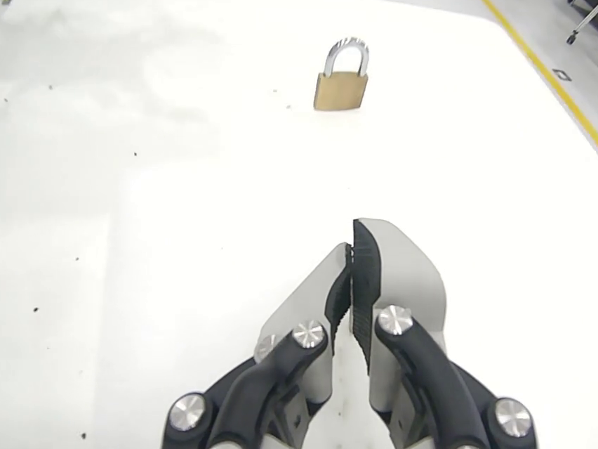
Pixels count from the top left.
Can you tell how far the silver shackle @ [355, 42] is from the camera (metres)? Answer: ~0.266 metres
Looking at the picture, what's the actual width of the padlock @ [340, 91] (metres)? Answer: ~0.039 metres
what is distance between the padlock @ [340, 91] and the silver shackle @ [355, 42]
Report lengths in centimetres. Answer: ~4.1 centimetres
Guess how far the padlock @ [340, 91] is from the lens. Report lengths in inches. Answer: ~11.6 inches
